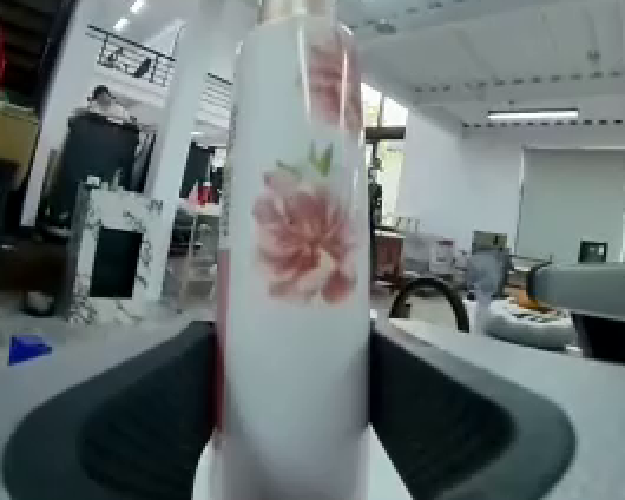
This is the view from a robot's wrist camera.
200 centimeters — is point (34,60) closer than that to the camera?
No.
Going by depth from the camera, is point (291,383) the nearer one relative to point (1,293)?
Yes.
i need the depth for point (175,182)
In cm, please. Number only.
259
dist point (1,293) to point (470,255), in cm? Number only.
621
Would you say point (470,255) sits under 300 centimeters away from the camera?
No.
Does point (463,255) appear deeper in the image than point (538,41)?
Yes.
